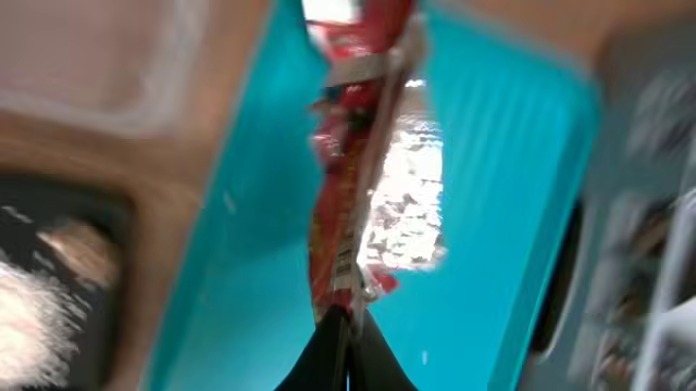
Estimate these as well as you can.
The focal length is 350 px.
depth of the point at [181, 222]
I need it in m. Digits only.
0.268
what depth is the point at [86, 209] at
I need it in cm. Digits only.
25.3
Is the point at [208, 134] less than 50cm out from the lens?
Yep.
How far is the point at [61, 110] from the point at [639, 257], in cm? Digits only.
42.9
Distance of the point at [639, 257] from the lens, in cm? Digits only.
25.2
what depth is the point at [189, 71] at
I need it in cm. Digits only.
26.2
